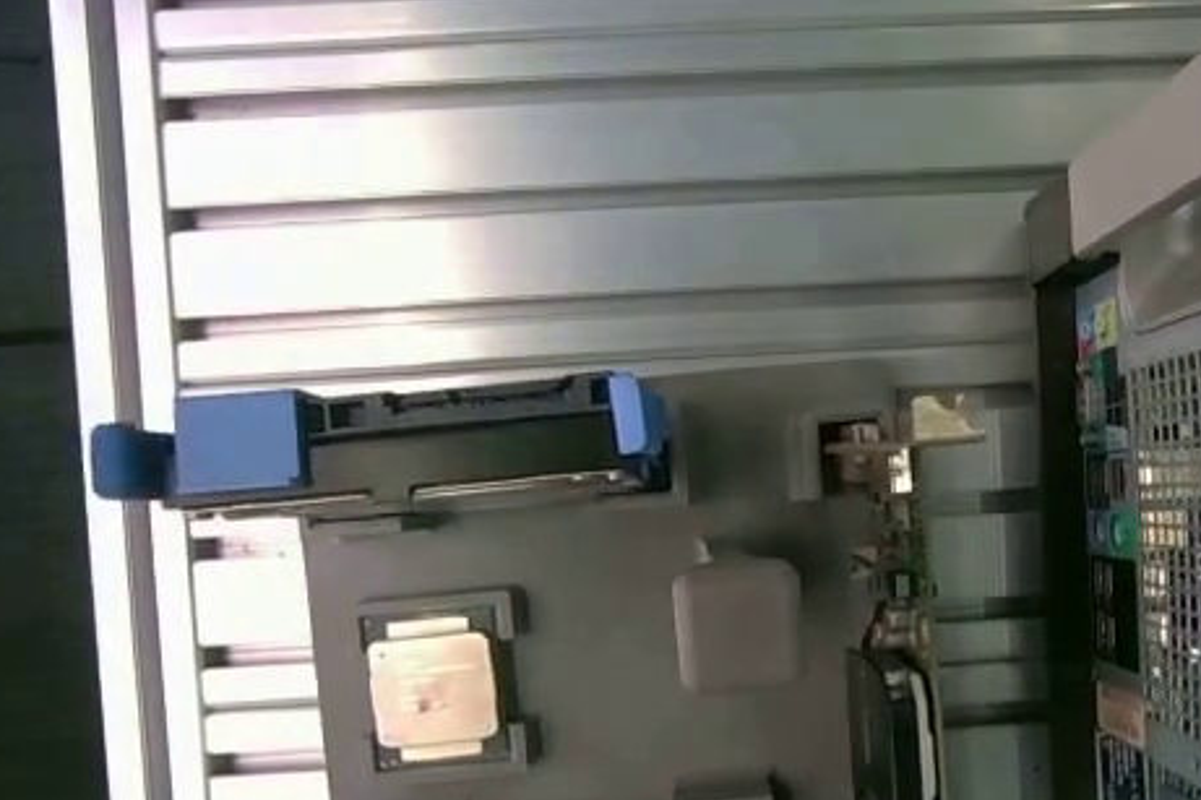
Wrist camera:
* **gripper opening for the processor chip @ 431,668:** 1.7 in
